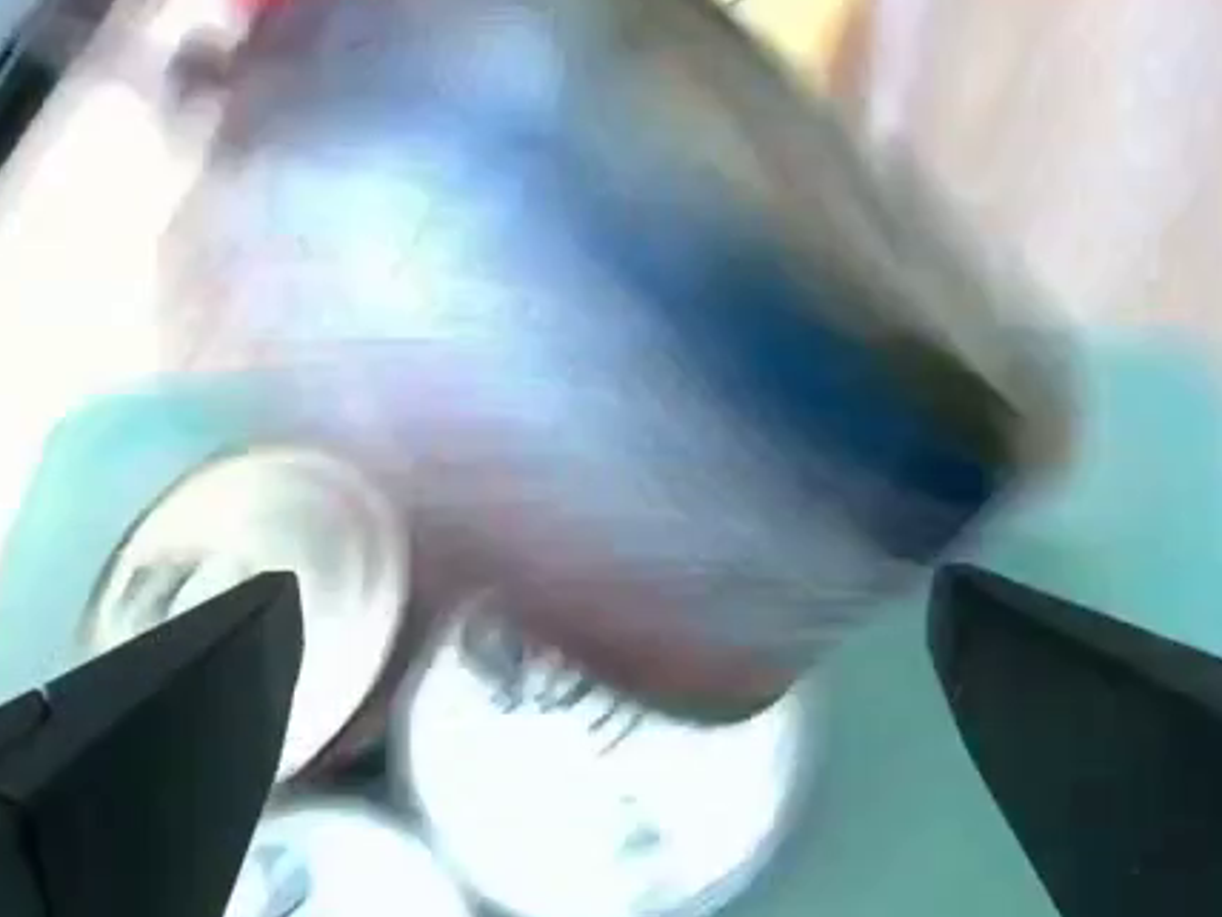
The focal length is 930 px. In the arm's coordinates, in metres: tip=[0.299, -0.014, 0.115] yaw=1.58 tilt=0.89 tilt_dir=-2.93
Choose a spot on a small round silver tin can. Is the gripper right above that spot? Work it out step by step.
Small round silver tin can: at (609, 812)
Spot straight below the gripper: (700, 760)
Offset right in the image ≈ -0.020 m
Offset up in the image ≈ -0.010 m
Image right, in the arm's axes = (cos(yaw), sin(yaw)) = (cos(1.58), sin(1.58)) = (-0.009, 1.000)
Image up, in the arm's axes = (-sin(yaw), cos(yaw)) = (-1.000, -0.009)
Move = offset right * image right + offset up * image up = -0.020 * (-0.009, 1.000) + (-0.010) * (-1.000, -0.009) = (0.010, -0.020) m
Target = tip + move = (0.299, -0.014) + (0.010, -0.020) = (0.309, -0.034) m
Length of the move = sqrt(0.010^2 + (-0.020)^2) = 0.022 m
Lined up (within 0.02 m)? 0.022 >= 0.02, so no
